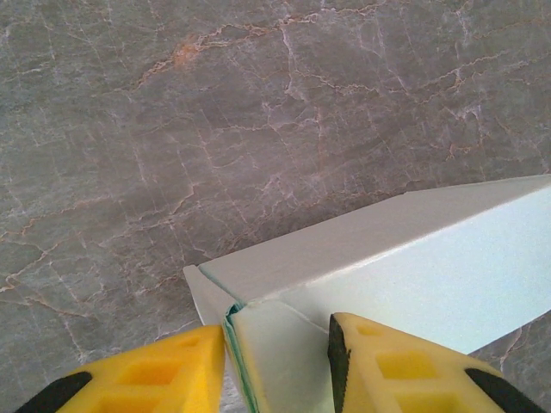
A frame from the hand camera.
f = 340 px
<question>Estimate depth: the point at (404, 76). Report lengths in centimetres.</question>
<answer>23.3 centimeters</answer>
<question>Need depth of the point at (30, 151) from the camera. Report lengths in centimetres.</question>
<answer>15.9 centimeters</answer>
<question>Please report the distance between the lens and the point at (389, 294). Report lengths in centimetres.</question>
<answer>10.2 centimeters</answer>
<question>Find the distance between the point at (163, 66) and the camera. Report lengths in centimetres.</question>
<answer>18.0 centimeters</answer>
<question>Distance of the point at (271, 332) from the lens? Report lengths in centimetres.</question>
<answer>8.8 centimeters</answer>
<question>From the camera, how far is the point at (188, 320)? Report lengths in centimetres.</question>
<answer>18.2 centimeters</answer>
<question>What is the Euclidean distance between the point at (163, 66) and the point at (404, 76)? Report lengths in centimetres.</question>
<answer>15.9 centimeters</answer>
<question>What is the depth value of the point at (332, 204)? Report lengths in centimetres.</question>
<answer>21.2 centimeters</answer>
